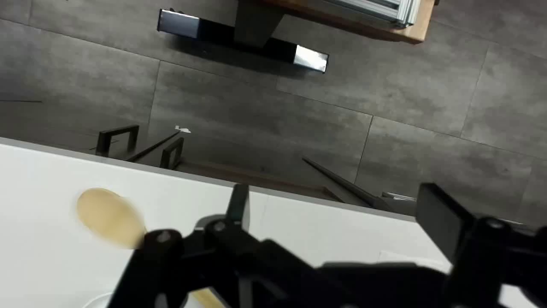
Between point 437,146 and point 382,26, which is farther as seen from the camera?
point 437,146

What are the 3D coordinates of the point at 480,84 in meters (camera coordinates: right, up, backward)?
(0.905, 0.312, -1.381)

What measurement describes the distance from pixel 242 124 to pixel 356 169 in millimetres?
527

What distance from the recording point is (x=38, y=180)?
0.422 meters

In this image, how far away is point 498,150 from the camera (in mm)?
1439

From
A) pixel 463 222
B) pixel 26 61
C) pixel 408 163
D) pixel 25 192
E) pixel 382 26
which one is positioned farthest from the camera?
pixel 408 163

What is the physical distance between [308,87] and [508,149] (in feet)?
3.217

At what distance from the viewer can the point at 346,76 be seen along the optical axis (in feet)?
4.281

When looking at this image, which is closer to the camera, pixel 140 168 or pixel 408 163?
pixel 140 168

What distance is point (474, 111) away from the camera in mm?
1397

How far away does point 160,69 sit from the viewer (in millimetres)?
1210

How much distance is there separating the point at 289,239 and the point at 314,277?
1.390 feet

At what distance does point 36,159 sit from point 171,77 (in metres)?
0.863

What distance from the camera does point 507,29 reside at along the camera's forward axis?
1358 mm

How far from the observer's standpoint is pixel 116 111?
1213mm

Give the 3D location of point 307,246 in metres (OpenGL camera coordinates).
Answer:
(0.050, -0.144, -0.497)

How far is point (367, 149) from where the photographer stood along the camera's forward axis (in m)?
1.359

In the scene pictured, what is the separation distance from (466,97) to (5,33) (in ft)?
6.028

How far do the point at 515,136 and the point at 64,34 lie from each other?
1.931 metres

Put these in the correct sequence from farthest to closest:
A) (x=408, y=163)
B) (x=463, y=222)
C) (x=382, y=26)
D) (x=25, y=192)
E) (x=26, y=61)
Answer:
1. (x=408, y=163)
2. (x=26, y=61)
3. (x=382, y=26)
4. (x=25, y=192)
5. (x=463, y=222)

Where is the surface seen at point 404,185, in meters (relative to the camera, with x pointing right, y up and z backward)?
(0.576, -0.136, -1.405)

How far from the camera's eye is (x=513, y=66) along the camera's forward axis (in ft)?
4.547

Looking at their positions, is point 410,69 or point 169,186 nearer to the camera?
point 169,186
